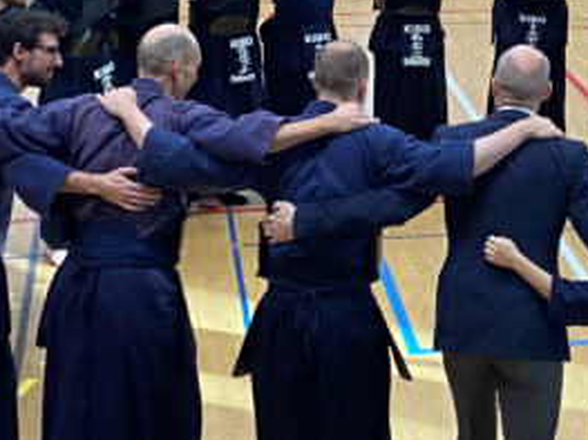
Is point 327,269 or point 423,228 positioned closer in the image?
point 327,269

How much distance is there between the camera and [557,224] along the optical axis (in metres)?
4.96

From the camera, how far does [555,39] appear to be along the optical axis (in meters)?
9.46

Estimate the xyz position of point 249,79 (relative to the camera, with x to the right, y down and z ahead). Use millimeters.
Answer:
(-248, -793, 9223)

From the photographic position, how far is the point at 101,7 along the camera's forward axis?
8481mm

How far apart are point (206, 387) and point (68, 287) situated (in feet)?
6.54

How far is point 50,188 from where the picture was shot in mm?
5134

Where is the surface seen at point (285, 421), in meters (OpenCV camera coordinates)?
(-0.02, 0.63, 5.14)

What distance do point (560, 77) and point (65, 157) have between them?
4.91 metres

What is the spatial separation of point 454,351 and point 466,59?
25.5ft

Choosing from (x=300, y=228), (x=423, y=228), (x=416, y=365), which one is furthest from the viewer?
(x=423, y=228)

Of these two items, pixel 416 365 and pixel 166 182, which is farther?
pixel 416 365

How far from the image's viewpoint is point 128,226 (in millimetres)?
5253

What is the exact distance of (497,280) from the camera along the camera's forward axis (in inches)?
192

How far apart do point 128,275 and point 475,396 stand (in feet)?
3.80

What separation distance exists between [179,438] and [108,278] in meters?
0.59

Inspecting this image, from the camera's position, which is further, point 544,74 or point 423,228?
point 423,228

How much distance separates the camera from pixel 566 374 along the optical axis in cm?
711

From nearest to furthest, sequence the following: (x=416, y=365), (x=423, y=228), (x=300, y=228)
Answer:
(x=300, y=228) < (x=416, y=365) < (x=423, y=228)

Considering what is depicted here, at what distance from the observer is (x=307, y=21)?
9.16 meters

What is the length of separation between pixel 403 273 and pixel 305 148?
343 centimetres

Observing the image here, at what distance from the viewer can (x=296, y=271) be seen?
16.7ft

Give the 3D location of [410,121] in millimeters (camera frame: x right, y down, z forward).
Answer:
(679, -576, 9520)
